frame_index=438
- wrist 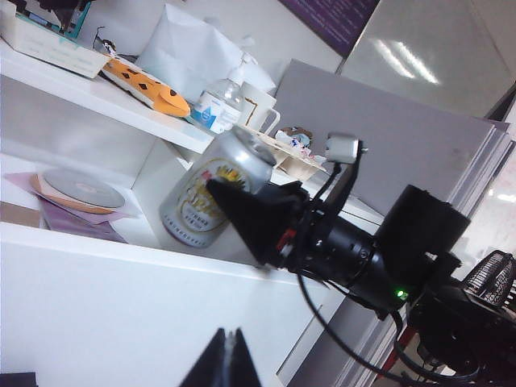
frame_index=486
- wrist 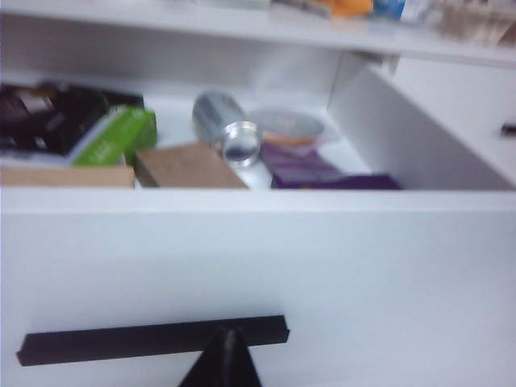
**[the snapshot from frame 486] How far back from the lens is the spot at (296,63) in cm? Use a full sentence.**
The spot at (296,63) appears at a camera distance of 58.8 centimeters.

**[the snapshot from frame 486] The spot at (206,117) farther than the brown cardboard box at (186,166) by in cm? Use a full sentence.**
Behind the brown cardboard box at (186,166), at a greater camera distance, sits the spot at (206,117), by 7.6 centimeters.

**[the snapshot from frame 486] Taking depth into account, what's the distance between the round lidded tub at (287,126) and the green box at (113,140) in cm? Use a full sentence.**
The distance of the round lidded tub at (287,126) from the green box at (113,140) is about 25.3 centimeters.

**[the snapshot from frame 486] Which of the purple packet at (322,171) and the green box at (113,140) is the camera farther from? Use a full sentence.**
In terms of distance to the camera, between the purple packet at (322,171) and the green box at (113,140) the larger belongs to the purple packet.

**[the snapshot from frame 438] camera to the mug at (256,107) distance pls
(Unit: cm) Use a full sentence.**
The camera is separated from the mug at (256,107) by 76.5 centimeters.

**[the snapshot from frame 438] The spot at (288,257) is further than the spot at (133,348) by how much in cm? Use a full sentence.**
Taking the spot at (133,348) as the reference, the spot at (288,257) is farther away by 4.0 centimeters.

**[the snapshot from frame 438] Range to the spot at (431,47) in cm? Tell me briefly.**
The spot at (431,47) sits 158.4 centimeters from the camera.

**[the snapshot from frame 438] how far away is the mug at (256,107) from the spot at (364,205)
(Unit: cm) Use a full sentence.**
The spot at (364,205) and the mug at (256,107) sit about 42.1 centimeters from each other.

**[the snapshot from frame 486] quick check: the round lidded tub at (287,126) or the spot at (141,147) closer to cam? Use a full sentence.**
In the depth comparison of the round lidded tub at (287,126) and the spot at (141,147), the closer one is the spot at (141,147).

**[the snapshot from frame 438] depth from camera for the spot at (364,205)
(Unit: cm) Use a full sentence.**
The camera sees the spot at (364,205) at a depth of 98.9 centimeters.

